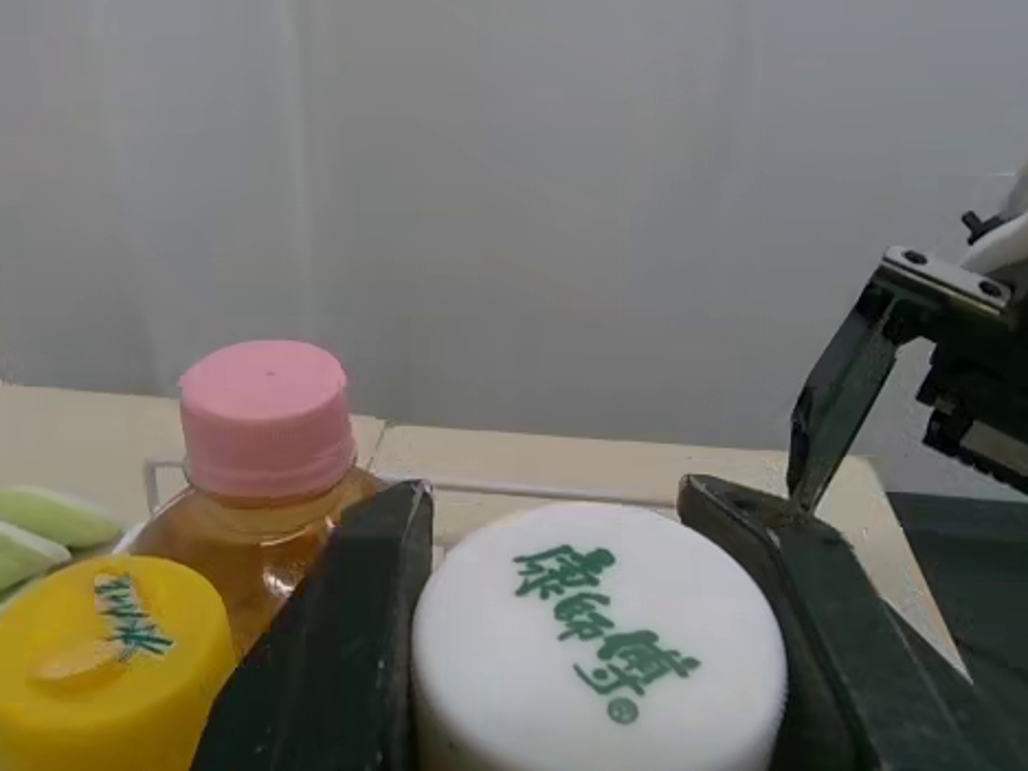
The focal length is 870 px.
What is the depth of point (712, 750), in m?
0.062
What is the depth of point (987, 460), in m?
0.211
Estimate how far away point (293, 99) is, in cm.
94.4
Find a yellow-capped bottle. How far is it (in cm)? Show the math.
Pixel: (600, 651)
Edge pixels: (418, 725), (776, 725)
Size in the image = 776 - 418 = 358 px
Real size ~ 2.7 cm
Depth = focal length * real size / size in the image = 870 * 2.7 / 358 = 6.6 cm
